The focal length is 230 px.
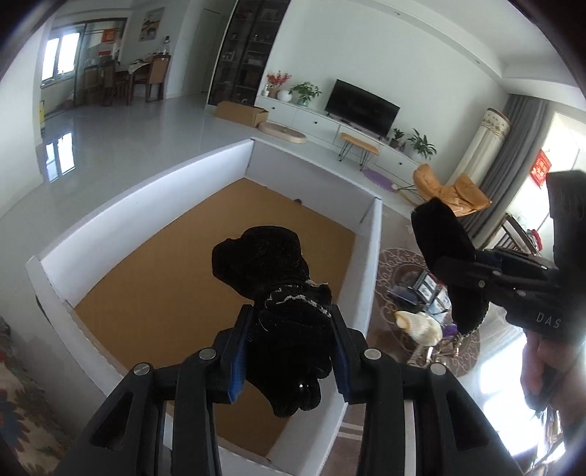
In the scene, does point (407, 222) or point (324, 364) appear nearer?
point (324, 364)

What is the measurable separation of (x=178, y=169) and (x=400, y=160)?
2876 mm

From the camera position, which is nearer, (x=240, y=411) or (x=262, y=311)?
(x=262, y=311)

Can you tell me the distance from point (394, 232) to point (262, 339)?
56.1 centimetres

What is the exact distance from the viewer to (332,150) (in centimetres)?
265.0

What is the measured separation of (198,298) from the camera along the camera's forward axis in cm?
27.2

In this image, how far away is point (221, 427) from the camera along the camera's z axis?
0.568ft

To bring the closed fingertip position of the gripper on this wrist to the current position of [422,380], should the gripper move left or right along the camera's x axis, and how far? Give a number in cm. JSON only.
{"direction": "right", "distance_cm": 5.0}

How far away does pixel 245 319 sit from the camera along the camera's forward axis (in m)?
0.103

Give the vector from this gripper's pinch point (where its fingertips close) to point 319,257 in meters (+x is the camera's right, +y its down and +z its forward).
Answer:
(0.059, -0.027, 0.265)

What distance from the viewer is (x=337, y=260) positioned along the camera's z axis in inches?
15.88

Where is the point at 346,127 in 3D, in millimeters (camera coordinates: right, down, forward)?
(747, -1577, 2422)

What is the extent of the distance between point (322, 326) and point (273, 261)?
4.3 cm

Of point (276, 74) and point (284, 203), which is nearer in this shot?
point (284, 203)

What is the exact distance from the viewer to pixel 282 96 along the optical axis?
8.131 feet

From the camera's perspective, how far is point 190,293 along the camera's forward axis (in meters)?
0.274

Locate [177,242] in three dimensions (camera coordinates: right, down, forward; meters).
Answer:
(-0.172, -0.017, 0.322)

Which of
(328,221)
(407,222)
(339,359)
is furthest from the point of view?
(407,222)

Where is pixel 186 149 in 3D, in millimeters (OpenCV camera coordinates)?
(-937, -965, 1789)

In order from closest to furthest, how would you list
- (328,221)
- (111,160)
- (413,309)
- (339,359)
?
(339,359) → (413,309) → (328,221) → (111,160)

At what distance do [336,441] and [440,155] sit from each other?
327.6cm

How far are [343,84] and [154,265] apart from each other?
306.1 cm

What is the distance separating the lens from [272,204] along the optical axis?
1.534 ft

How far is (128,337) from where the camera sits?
201 mm

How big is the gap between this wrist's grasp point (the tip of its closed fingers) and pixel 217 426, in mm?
167

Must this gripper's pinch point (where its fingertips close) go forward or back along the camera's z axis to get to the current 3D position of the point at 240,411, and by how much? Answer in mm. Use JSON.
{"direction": "forward", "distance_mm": 62}

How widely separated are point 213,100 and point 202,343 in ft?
12.013
